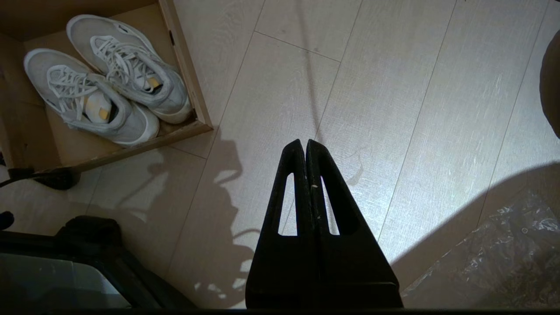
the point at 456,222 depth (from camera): 0.610 meters
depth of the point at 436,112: 0.610 meters
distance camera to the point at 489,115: 0.612 meters
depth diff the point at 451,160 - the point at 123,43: 0.108 meters
